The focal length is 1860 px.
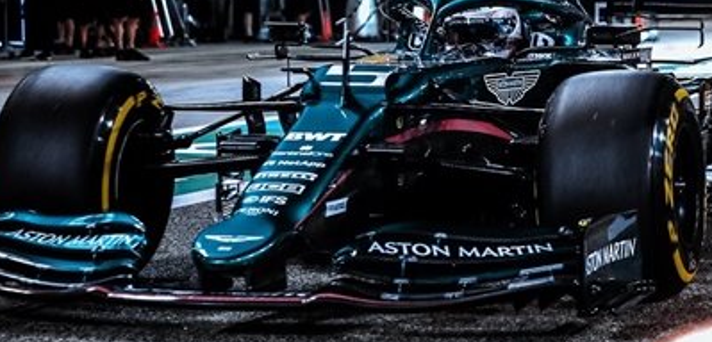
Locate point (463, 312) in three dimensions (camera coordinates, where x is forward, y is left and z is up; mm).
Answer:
(5857, -338, -448)

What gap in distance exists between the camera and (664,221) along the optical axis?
571 cm

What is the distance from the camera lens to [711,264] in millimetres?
6855

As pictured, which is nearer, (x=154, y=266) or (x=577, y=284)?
(x=577, y=284)

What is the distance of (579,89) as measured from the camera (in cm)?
597

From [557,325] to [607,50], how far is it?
279cm

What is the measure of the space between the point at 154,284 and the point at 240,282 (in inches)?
21.9

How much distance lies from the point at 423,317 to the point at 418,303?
558mm

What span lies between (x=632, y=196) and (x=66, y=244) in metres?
1.75

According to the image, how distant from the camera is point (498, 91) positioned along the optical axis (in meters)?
7.03

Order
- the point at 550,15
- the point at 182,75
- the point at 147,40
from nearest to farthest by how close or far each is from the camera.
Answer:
the point at 550,15, the point at 182,75, the point at 147,40

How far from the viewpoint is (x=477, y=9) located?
7.52m

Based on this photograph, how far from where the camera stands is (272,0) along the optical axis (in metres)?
33.5

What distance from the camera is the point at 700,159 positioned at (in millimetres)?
6405

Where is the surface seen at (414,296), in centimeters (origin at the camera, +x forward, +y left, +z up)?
(531, -17, -36)

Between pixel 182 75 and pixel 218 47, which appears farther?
pixel 218 47

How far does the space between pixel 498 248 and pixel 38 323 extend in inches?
56.3

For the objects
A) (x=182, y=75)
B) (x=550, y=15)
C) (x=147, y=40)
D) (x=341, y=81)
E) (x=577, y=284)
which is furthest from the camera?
(x=147, y=40)

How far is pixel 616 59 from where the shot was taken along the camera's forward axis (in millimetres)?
7686

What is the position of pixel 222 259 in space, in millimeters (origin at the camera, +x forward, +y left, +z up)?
(5503, 394, -261)

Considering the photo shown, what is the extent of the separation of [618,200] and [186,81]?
541 inches

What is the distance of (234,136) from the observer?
279 inches
